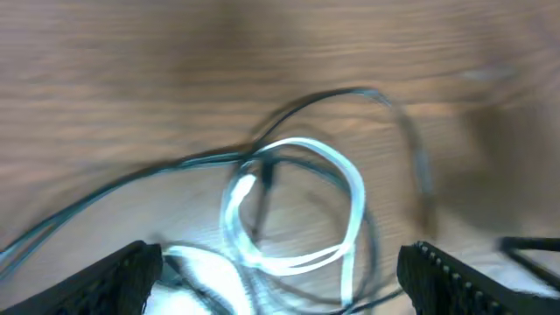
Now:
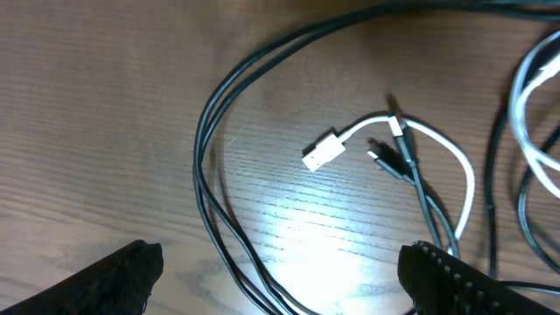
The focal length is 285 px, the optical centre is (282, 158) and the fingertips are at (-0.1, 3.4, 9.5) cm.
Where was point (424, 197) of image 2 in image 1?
[203, 299]
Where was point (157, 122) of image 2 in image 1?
out of view
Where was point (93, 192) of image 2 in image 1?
out of view
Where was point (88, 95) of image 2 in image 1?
out of view
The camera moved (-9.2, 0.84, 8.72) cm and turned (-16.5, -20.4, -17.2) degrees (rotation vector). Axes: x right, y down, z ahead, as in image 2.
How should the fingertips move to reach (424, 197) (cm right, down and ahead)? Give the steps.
Match in image 1: (203, 299)
Lens distortion: small
Without the rotation = (203, 299) rotated by (16.5, 20.4, 17.2) degrees = (286, 193)
Parallax in x = 286 - 424 = -138 px
Pixels from centre = 286 - 282 = 4 px
Depth = (focal length × move right - pixels from centre × move ahead) / parallax = (285 × (-9.2) - 4 × 8.72) / (-138) = (-2622 - 34.88) / (-138) = -2656.88 / (-138) = 19.3 cm
Right of the camera ≈ 9.8 cm
Down from the camera ≈ 2.7 cm
Offset = (right, down, depth) - fingertips = (9.8, 2.7, 19.3) - (-0.1, 3.4, 9.5) = (9.9, -0.7, 9.8) cm
Between the fingers? no
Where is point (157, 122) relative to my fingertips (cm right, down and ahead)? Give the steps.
Match in image 1: out of view, so can't triangulate
Estimated depth ≈ 19.7 cm
Right of the camera = (x - centre x) × depth / focal length = (157 - 282) × 19.7 / 285 = -8.6 cm
Down from the camera = (y - centre y) × depth / focal length = (122 - 158) × 19.7 / 285 = -2.5 cm
Offset = (right, down, depth) - fingertips = (-8.6, -2.5, 19.7) - (-0.1, 3.4, 9.5) = (-8.5, -5.9, 10.2) cm
Between the fingers? no
